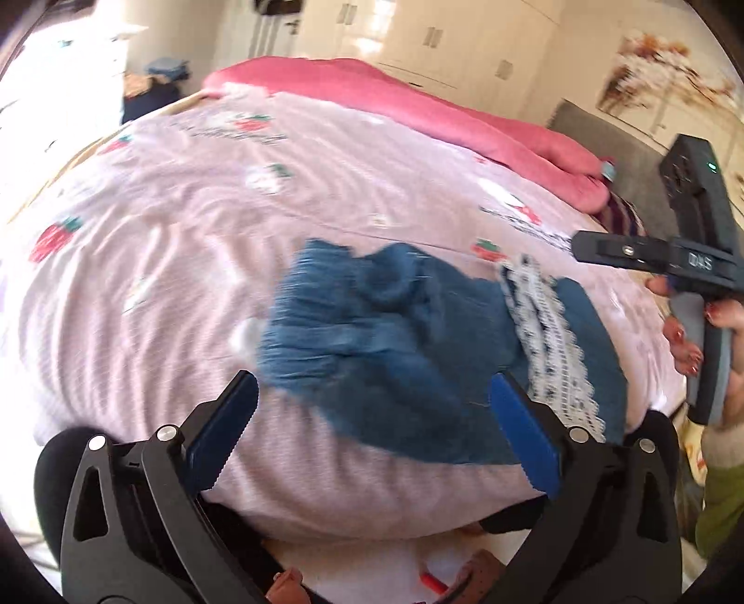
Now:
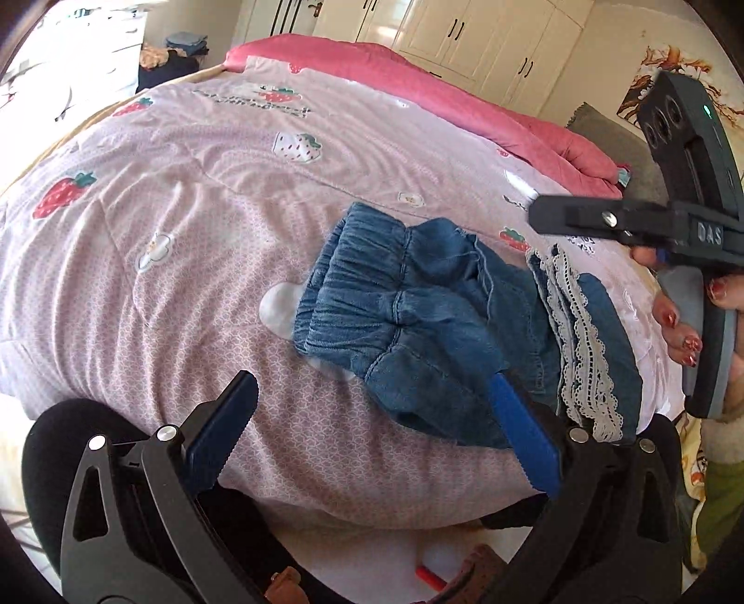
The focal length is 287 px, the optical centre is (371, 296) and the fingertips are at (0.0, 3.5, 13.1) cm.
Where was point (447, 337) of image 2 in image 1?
[389, 367]
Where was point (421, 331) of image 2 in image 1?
[364, 360]
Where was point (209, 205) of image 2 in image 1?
[185, 246]
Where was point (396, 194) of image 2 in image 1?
[364, 217]
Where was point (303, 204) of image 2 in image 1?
[270, 238]
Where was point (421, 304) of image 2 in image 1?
[361, 336]
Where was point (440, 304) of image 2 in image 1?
[378, 335]
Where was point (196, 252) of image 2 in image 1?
[176, 291]
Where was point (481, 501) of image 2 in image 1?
[460, 511]
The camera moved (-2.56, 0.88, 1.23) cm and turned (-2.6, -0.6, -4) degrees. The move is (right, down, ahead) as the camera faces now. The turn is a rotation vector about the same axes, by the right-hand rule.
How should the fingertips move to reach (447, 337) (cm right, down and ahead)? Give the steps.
In image 1: (389, 367)
Lens distortion: small
Corrected for the turn = (389, 367) rotated by (2.6, 0.6, 4) degrees = (387, 355)
Disparity in x = 387 - 447 = -60 px
Pixels from centre = 387 - 371 = 16 px
Depth = (focal length × move right - pixels from centre × move ahead) / disparity = (287 × (-2.56) - 16 × 1.23) / (-60) = (-734.72 - 19.68) / (-60) = -754.4 / (-60) = 12.6 cm
Right of the camera ≈ 3.5 cm
Down from the camera ≈ 1.9 cm
Offset = (right, down, depth) - fingertips = (3.5, 1.9, 12.6) - (0.0, 3.5, 13.1) = (3.5, -1.6, -0.5) cm
Between the fingers? maybe
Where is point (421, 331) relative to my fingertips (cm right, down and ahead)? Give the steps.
In image 1: (364, 360)
Lens distortion: small
Corrected for the turn = (364, 360) rotated by (2.6, 0.6, 4) degrees = (363, 346)
Disparity in x = 363 - 421 = -58 px
Pixels from centre = 363 - 371 = -8 px
Depth = (focal length × move right - pixels from centre × move ahead) / disparity = (287 × (-2.56) - (-8) × 1.23) / (-58) = (-734.72 - (-9.84)) / (-58) = -724.88 / (-58) = 12.5 cm
Right of the camera = (x - centre x) × depth / focal length = (421 - 371) × 12.5 / 287 = 2.2 cm
Down from the camera = (y - centre y) × depth / focal length = (331 - 296) × 12.5 / 287 = 1.5 cm
Offset = (right, down, depth) - fingertips = (2.2, 1.5, 12.5) - (0.0, 3.5, 13.1) = (2.2, -2.0, -0.6) cm
Between the fingers? no
